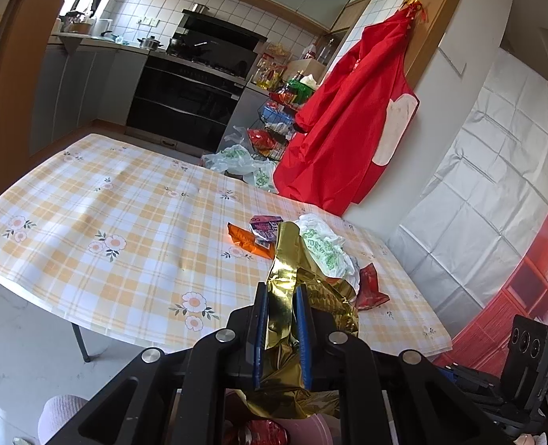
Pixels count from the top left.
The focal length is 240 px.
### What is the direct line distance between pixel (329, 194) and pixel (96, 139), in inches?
32.2

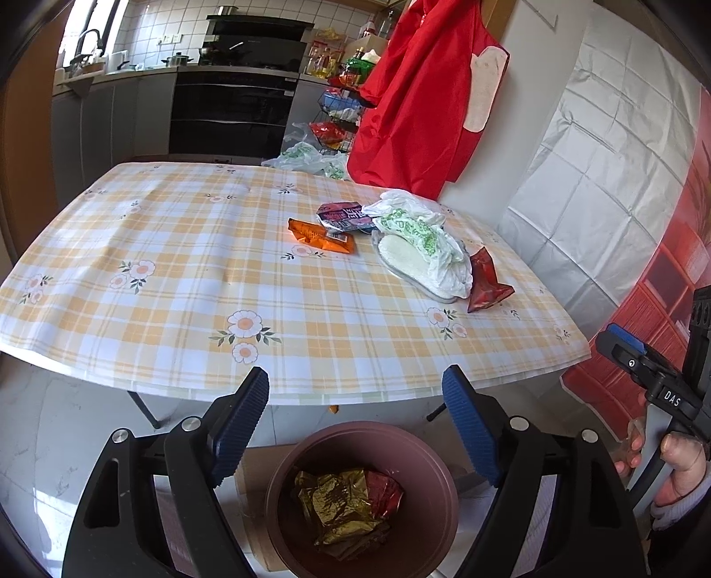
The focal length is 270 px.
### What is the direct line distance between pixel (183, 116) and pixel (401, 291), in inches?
80.3

